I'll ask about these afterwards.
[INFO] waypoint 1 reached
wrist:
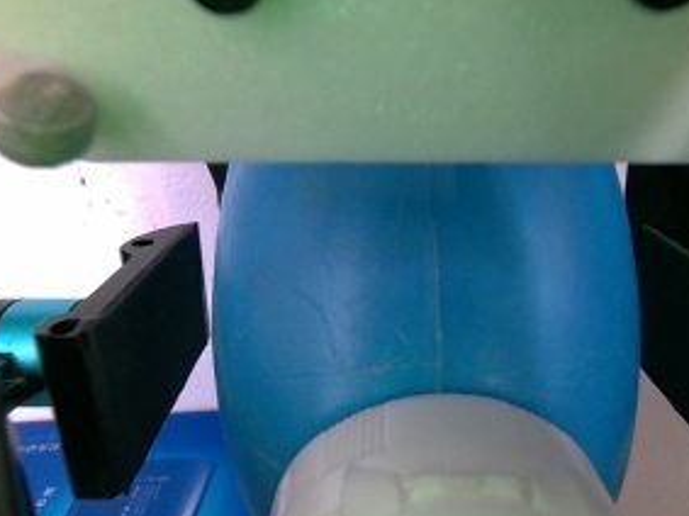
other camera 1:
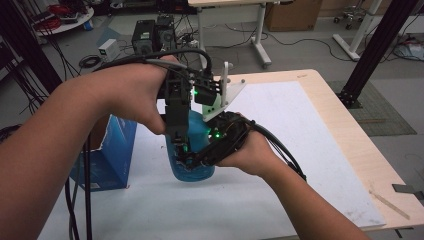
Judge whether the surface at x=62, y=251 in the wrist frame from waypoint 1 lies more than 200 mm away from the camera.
Yes.
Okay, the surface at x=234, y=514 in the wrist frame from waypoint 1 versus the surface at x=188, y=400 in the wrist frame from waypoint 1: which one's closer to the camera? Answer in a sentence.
Of the surface at x=234, y=514 in the wrist frame from waypoint 1 and the surface at x=188, y=400 in the wrist frame from waypoint 1, the lower depth value goes to the surface at x=234, y=514 in the wrist frame from waypoint 1.
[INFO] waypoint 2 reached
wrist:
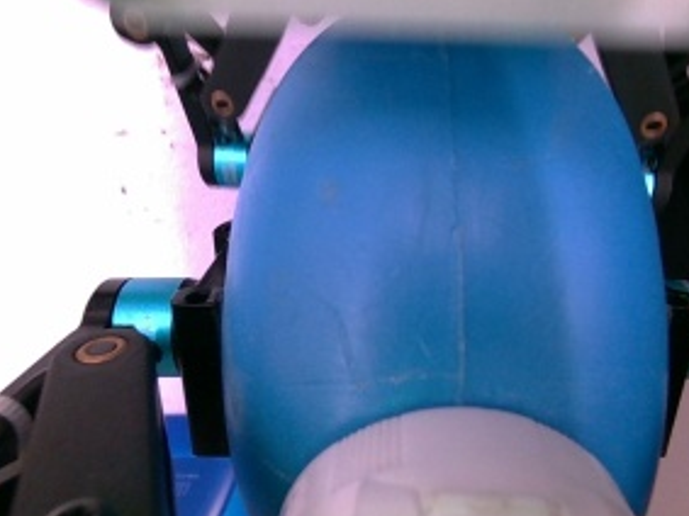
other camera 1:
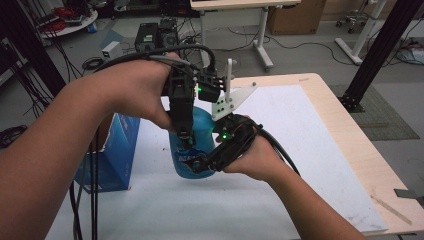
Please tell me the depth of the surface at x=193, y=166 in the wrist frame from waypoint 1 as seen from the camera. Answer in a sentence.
The distance between the lens and the surface at x=193, y=166 in the wrist frame from waypoint 1 is 282 mm.
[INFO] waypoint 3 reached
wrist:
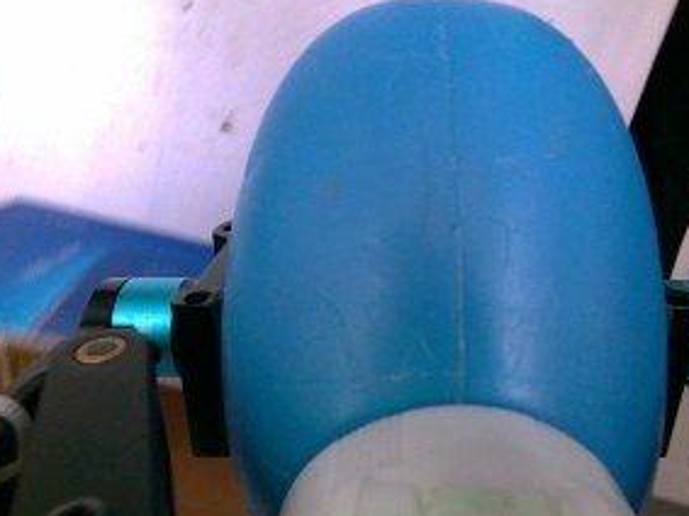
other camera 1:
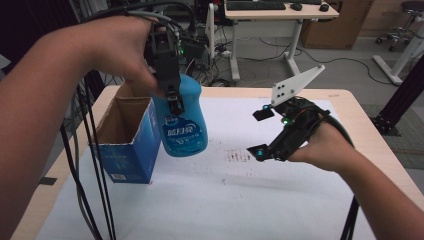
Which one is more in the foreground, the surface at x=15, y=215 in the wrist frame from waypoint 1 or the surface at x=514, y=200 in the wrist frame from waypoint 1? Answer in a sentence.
Comparing how far the surface at x=15, y=215 in the wrist frame from waypoint 1 and the surface at x=514, y=200 in the wrist frame from waypoint 1 are from the camera, the nearer is the surface at x=514, y=200 in the wrist frame from waypoint 1.
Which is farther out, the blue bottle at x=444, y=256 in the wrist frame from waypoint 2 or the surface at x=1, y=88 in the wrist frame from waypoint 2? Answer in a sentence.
Given the blue bottle at x=444, y=256 in the wrist frame from waypoint 2 and the surface at x=1, y=88 in the wrist frame from waypoint 2, the farther one from the lens is the surface at x=1, y=88 in the wrist frame from waypoint 2.
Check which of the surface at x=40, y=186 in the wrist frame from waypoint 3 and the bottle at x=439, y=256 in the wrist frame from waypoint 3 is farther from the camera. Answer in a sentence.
Of the surface at x=40, y=186 in the wrist frame from waypoint 3 and the bottle at x=439, y=256 in the wrist frame from waypoint 3, the one farther from the camera is the surface at x=40, y=186 in the wrist frame from waypoint 3.
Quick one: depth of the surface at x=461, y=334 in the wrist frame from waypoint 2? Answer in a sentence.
The distance from the camera to the surface at x=461, y=334 in the wrist frame from waypoint 2 is 64 mm.
